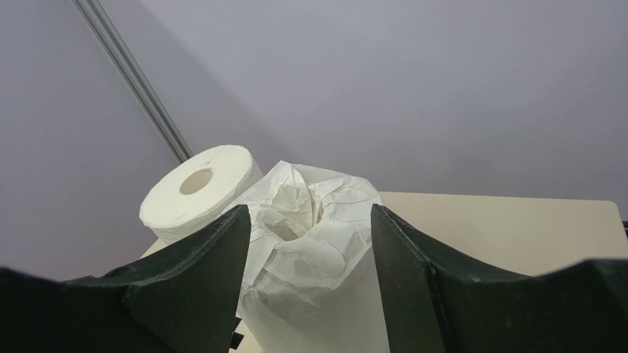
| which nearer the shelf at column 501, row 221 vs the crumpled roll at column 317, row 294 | crumpled roll |
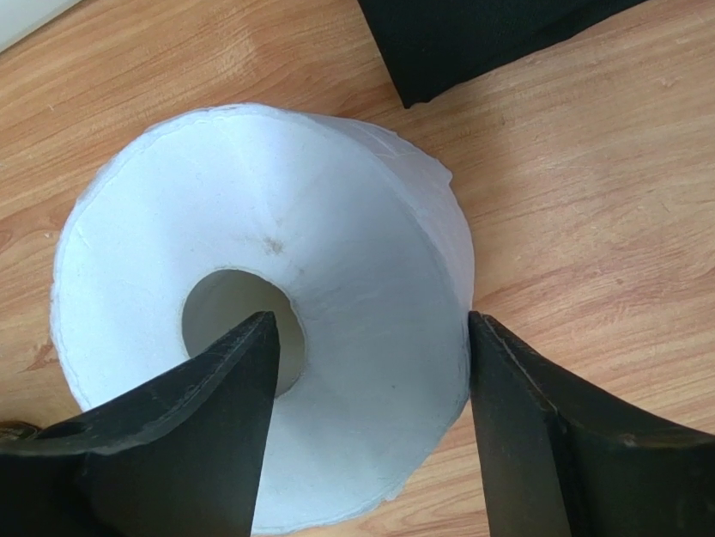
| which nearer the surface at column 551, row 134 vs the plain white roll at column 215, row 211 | plain white roll at column 215, row 211 |
